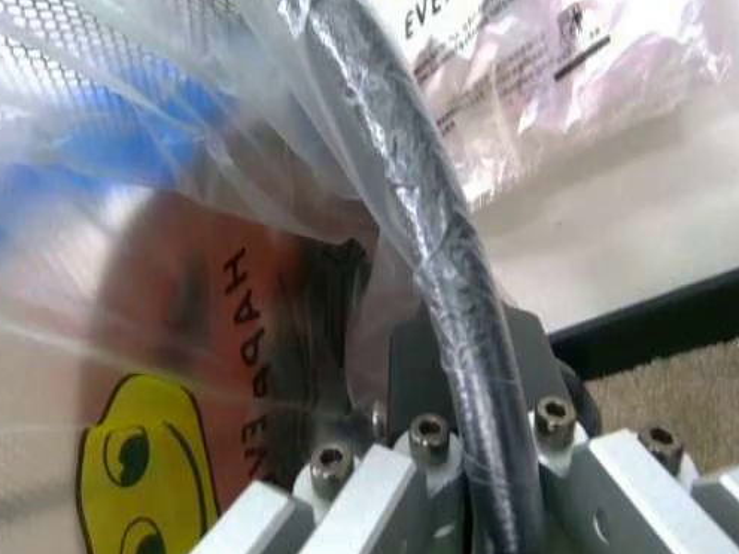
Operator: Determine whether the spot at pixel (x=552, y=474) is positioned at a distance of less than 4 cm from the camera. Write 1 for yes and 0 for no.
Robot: 0
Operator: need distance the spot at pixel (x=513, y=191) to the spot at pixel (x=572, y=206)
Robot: Somewhere around 5.1 cm.
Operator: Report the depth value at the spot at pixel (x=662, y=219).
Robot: Somewhere near 37.6 cm.
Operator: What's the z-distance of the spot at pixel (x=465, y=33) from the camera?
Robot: Estimated at 32.1 cm.
